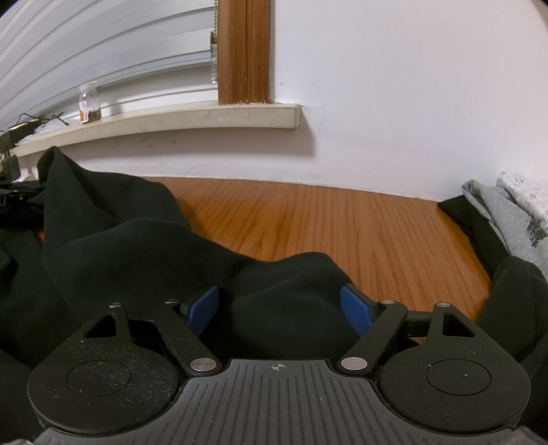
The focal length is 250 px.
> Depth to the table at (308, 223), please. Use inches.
11.3 in
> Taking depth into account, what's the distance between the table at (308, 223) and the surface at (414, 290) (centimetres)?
13.7 cm
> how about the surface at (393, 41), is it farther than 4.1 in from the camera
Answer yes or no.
Yes
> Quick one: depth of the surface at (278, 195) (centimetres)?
33.9 cm
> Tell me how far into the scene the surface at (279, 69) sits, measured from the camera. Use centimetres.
28.5 cm
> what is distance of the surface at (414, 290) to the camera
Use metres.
0.199 m
